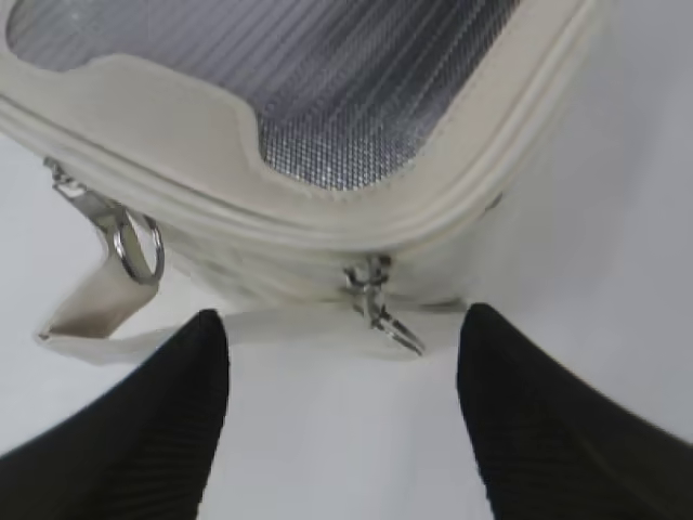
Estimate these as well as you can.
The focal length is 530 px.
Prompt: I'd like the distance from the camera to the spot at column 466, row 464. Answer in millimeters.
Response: Depth: 190 mm.

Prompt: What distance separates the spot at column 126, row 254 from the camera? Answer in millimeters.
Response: Somewhere near 178 mm.

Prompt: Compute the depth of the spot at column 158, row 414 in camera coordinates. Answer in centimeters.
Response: Approximately 8.1 cm.

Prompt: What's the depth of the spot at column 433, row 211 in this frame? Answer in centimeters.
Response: 11.5 cm.

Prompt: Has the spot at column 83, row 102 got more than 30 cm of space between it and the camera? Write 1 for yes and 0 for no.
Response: 0

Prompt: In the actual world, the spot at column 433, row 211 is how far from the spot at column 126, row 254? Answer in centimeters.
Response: Somewhere around 11.2 cm.

